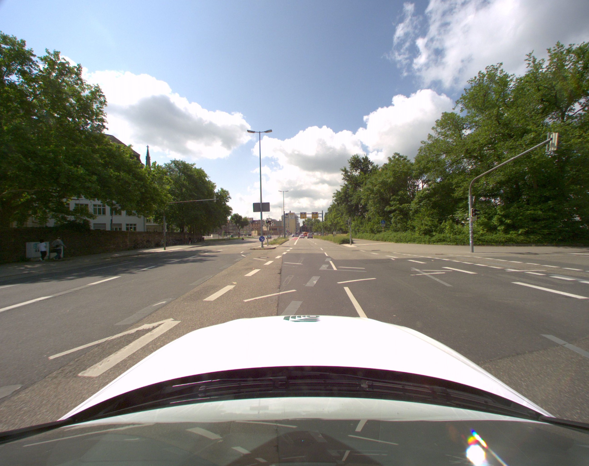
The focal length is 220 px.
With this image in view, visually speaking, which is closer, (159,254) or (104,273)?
(104,273)

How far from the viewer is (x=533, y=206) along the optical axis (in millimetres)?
18914

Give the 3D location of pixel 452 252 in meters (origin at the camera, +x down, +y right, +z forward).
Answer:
(1.49, 10.97, 15.68)

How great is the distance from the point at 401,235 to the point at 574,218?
1496 centimetres

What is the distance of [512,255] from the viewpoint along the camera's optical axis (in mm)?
12740

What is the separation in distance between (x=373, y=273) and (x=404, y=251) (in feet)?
37.0

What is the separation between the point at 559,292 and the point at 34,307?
12.2 m

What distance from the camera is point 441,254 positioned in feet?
45.5

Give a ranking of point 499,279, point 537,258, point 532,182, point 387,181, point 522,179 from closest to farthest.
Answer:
point 499,279
point 537,258
point 532,182
point 522,179
point 387,181

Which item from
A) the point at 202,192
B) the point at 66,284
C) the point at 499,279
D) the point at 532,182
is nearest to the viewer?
the point at 499,279

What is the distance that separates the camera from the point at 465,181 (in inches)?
824

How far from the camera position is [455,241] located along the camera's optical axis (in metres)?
21.1

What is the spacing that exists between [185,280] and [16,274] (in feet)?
35.9

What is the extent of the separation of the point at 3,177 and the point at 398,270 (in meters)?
24.5

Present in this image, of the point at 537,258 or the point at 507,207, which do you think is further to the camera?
the point at 507,207

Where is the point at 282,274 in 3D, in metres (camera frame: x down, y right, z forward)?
(1.55, -0.58, 8.15)

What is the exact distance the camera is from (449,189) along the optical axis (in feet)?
87.7

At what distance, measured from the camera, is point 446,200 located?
29.8 meters

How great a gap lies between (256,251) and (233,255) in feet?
9.74

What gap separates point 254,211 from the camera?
2330cm

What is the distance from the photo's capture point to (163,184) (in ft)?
74.9

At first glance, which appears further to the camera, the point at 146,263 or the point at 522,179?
the point at 522,179

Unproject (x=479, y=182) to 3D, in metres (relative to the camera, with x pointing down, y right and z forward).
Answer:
(-4.29, 16.04, 19.53)
